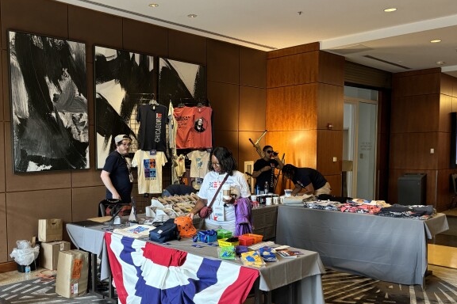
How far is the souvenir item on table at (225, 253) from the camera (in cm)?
324.2
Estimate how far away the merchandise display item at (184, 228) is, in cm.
392.6
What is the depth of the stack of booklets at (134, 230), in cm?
407.4
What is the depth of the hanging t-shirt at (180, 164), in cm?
731.6
